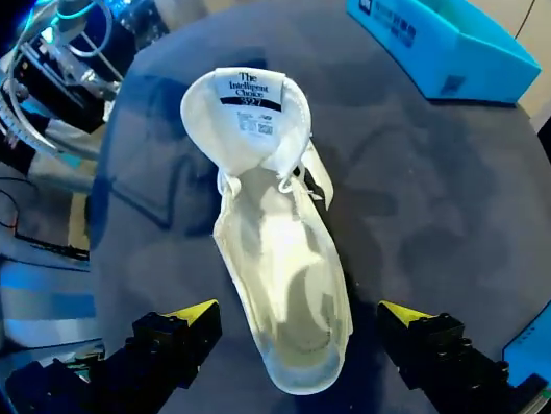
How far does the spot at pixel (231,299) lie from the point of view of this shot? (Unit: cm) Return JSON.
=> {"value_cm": 23.1}
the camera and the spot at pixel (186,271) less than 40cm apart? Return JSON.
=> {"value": true}
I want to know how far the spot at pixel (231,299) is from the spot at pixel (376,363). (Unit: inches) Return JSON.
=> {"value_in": 7.2}
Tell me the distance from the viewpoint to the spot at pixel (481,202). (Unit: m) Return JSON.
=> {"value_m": 0.199}
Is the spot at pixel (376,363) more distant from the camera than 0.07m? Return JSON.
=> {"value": true}
